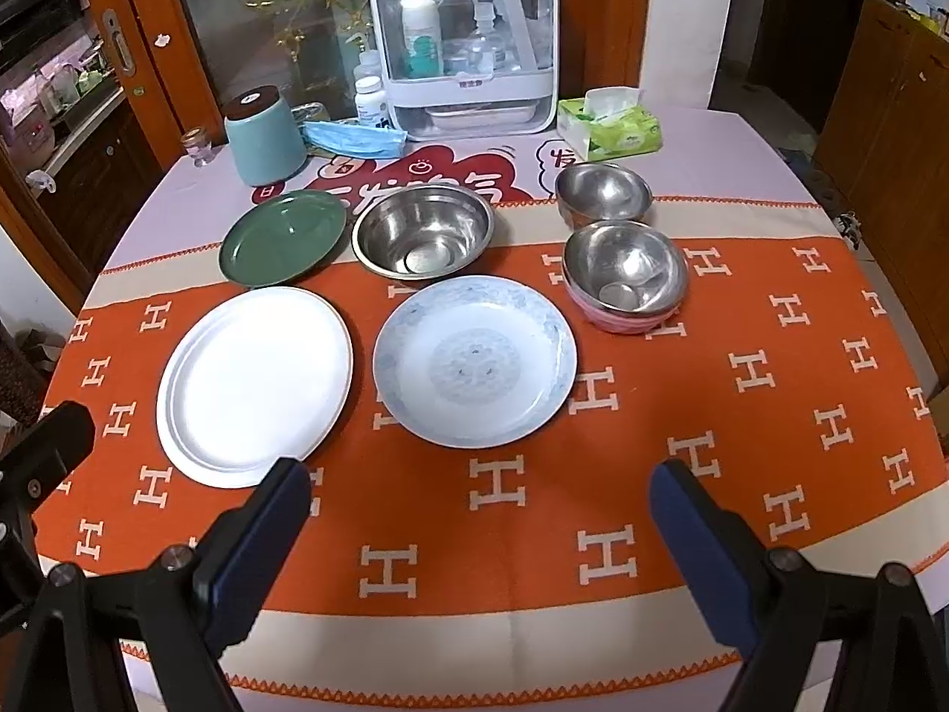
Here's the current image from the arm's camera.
Prompt: Was the camera aimed too far left to have the teal canister centred?
Response: no

Prompt: Suppose you stand behind the camera facing the same way. Which shoulder, left or right, is the teal canister farther from?
Response: right

